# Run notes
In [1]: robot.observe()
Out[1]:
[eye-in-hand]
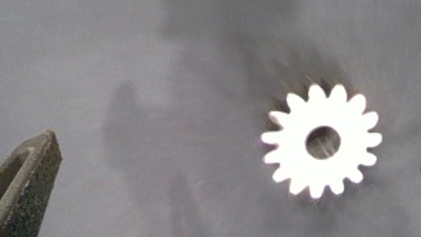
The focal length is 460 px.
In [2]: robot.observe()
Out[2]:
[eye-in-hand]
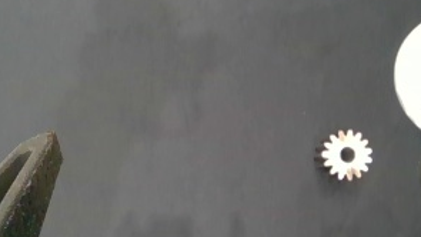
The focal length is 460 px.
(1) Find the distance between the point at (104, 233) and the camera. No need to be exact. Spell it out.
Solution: Forty-six centimetres.
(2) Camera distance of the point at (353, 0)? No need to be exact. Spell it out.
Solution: Fifty-two centimetres.
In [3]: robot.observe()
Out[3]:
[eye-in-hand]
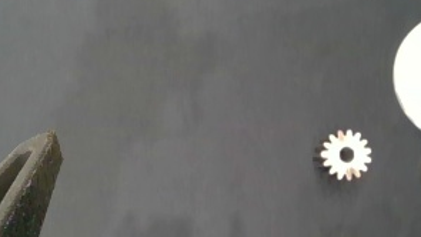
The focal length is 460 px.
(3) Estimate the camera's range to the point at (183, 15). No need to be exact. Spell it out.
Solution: Fifty centimetres.
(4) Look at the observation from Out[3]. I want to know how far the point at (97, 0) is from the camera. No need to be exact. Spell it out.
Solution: Fifty centimetres.
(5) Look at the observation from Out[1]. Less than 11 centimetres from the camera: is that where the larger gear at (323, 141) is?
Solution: No.
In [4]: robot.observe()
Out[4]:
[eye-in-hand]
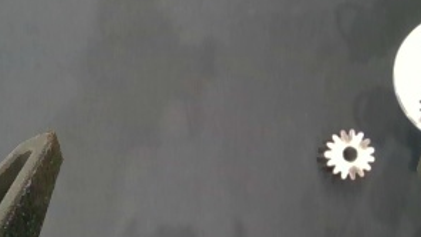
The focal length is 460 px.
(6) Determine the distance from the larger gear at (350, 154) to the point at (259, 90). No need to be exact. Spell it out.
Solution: Twelve centimetres.
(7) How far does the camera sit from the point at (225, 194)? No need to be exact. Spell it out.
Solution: Forty-eight centimetres.
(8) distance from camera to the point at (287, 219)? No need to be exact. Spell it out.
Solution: Forty-eight centimetres.
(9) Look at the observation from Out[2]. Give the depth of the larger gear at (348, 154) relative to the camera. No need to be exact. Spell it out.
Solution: Forty-seven centimetres.
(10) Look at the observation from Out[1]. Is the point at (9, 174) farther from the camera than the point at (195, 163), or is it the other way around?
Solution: The point at (195, 163).
